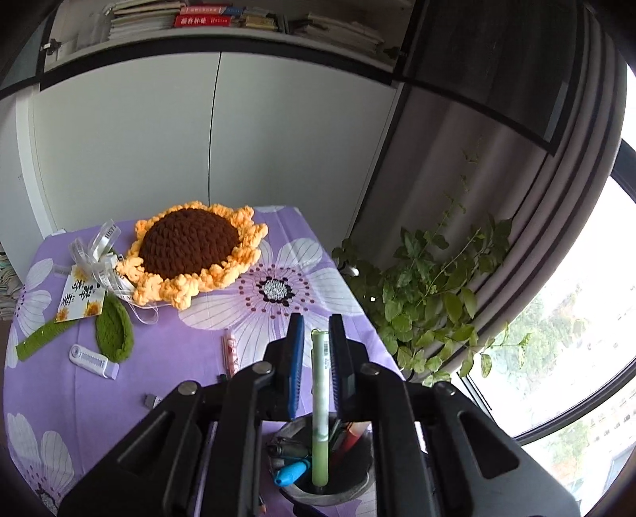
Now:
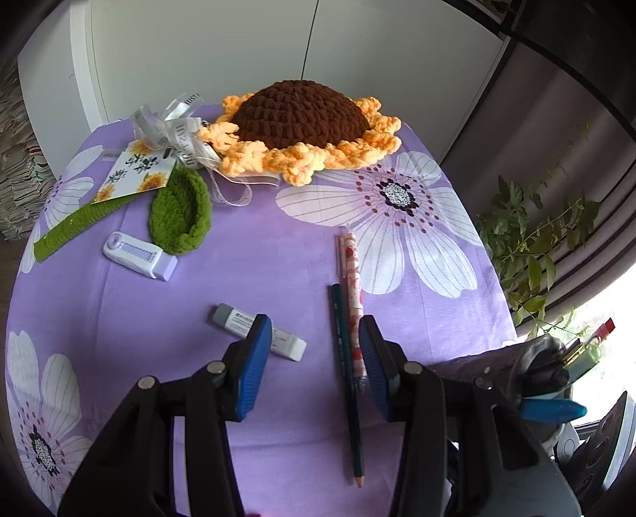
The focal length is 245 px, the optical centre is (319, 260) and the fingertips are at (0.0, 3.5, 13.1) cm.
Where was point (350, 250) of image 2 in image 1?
[230, 348]
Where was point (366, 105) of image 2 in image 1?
[241, 215]
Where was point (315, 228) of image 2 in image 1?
[206, 333]
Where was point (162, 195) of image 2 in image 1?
[101, 316]
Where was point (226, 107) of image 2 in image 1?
[137, 232]
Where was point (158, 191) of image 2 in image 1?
[98, 316]
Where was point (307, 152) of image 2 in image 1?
[184, 283]
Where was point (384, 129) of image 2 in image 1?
[250, 241]
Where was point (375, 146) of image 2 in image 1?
[240, 262]
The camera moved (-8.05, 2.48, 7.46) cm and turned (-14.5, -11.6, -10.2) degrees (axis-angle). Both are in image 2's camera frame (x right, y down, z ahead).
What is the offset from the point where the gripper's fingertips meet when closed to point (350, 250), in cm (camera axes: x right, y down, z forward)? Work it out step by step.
In image 1: (230, 348)
Lens distortion: too large to triangulate
Estimated depth ≈ 19.8 cm
Right of the camera = (x - centre x) * depth / focal length = (350 - 319) * 19.8 / 245 = 2.5 cm
Down from the camera = (y - centre y) * depth / focal length = (250 - 260) * 19.8 / 245 = -0.8 cm
Offset = (right, down, depth) - fingertips = (2.5, -0.8, 19.8) - (0.0, 3.5, 13.1) = (2.5, -4.3, 6.7) cm
Would closing now pinch that exact spot? no
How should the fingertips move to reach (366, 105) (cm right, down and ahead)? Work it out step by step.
In image 1: (241, 215)
Lens distortion: too large to triangulate
Estimated depth ≈ 24.0 cm
Right of the camera ≈ 5.5 cm
Down from the camera ≈ -18.0 cm
Offset = (right, down, depth) - fingertips = (5.5, -18.0, 24.0) - (0.0, 3.5, 13.1) = (5.5, -21.5, 10.9) cm
Would closing now pinch that exact spot? no
